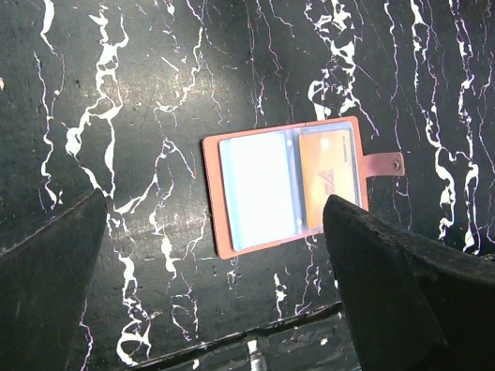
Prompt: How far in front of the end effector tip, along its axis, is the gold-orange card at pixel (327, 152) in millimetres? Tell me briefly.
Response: 139 mm from the fingertips.

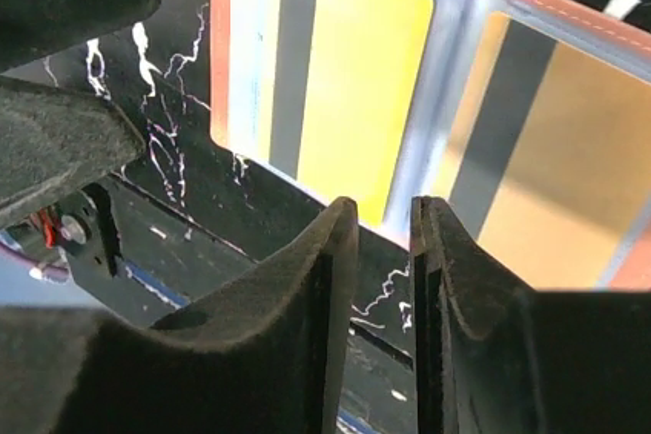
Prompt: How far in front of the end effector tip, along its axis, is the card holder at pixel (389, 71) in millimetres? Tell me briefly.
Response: 41 mm from the fingertips.

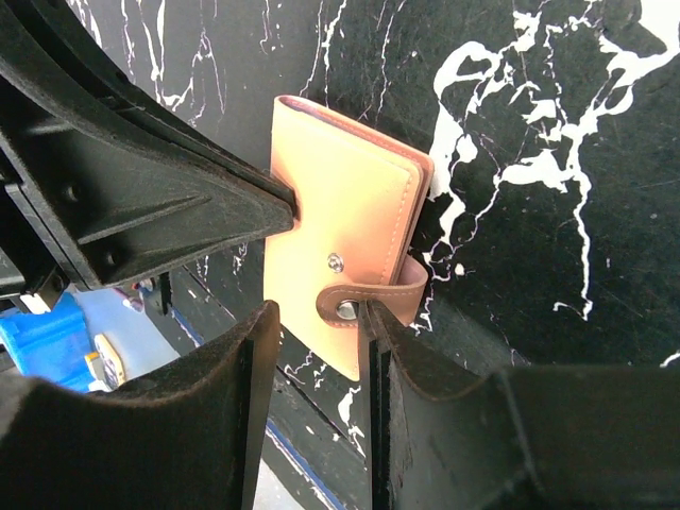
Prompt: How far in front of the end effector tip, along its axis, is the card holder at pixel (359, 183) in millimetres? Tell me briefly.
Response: 33 mm from the fingertips.

